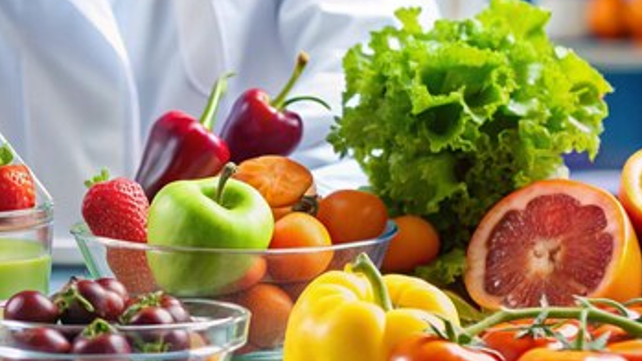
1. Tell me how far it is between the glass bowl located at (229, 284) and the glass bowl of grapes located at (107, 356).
15.0 centimeters
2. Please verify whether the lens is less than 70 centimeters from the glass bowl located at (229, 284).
No
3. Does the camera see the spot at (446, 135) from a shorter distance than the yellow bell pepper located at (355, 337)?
No
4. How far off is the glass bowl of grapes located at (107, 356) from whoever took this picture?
117.9 centimeters
